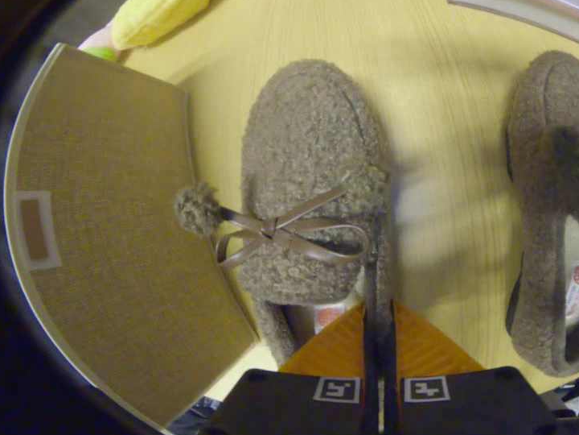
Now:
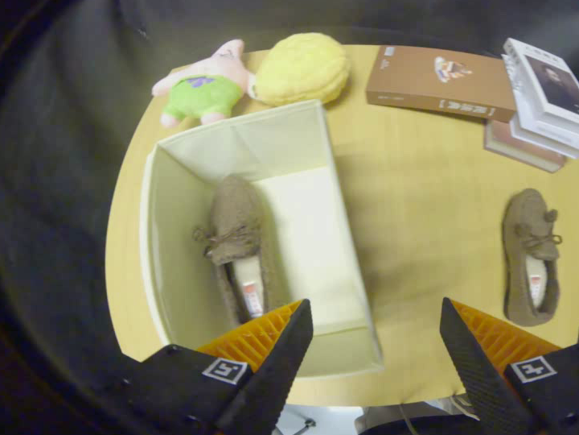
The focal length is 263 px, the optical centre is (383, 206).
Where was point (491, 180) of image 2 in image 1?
[473, 57]
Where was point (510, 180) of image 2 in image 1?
[511, 50]
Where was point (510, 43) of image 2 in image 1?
out of view
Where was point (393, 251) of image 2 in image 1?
hidden
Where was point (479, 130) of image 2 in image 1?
out of view
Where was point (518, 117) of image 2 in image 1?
out of view
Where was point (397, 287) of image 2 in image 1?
hidden
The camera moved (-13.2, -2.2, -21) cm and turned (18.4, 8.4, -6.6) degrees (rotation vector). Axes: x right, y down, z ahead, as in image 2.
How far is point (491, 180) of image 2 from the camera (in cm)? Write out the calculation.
Match in image 1: (473, 57)
Lens distortion: too large to triangulate
Depth by eye ≈ 42.2 cm
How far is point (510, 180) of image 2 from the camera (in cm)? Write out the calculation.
Match in image 1: (511, 50)
Lens distortion: too large to triangulate
Depth by eye ≈ 42.7 cm
